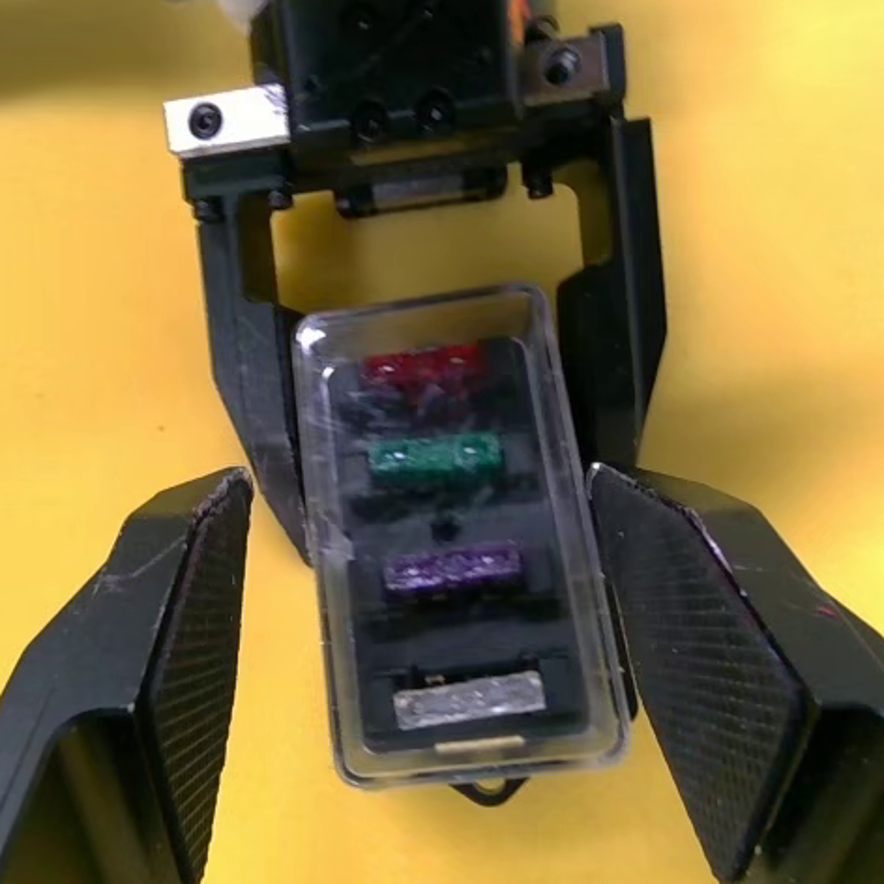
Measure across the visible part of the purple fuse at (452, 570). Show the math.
Physical size ≈ 2.1 cm
Opposite edges: (384, 581), (521, 561)
Size in pixels = sqrt((521 - 384)^2 + (581 - 561)^2) = 138 px
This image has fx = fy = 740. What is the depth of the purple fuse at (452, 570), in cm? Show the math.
Depth = focal length * physical size / size in pixels = 740 * 2.1 / 138 = 11.3 cm
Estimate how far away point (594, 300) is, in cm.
12.5
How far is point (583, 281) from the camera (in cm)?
12.9
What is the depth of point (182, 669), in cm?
6.8
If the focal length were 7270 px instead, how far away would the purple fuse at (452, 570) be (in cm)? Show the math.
Depth = focal length * physical size / size in pixels = 7270 * 2.1 / 138 = 110.6 cm
